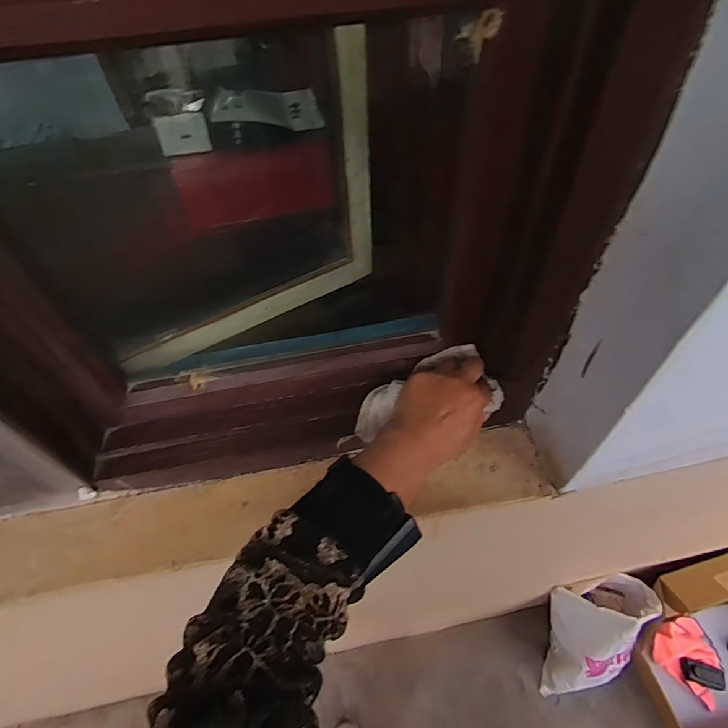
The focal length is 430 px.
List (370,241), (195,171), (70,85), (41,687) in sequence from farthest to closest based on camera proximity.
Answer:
(70,85) → (41,687) → (195,171) → (370,241)

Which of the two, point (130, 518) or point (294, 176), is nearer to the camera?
point (130, 518)

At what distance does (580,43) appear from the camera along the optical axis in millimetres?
247

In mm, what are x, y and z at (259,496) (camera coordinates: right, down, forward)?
(-117, 150, 481)

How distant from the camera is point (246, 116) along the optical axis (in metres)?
0.91

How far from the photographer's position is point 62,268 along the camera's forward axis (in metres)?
0.78

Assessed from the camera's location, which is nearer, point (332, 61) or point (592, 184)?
point (592, 184)

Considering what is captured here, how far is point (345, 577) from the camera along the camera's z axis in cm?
29.6

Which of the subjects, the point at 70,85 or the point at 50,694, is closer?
the point at 50,694

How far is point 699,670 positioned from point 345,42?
5.015ft

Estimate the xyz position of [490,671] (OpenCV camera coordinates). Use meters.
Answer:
(0.330, 0.804, 1.104)

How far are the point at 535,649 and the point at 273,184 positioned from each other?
1357 mm

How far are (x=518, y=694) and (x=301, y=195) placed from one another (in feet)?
4.43

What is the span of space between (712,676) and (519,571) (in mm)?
520

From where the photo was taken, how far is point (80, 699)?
3.618 ft

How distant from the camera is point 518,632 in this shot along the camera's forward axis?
1134 mm

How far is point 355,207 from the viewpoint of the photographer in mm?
557

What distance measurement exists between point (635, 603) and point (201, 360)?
45.21 inches

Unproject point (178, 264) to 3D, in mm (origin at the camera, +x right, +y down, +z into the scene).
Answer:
(-404, -217, 937)

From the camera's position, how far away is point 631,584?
1.00 m

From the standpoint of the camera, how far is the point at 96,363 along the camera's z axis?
16.99 inches

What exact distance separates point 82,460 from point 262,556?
278 millimetres

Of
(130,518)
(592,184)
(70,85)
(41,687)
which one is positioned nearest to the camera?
(592,184)
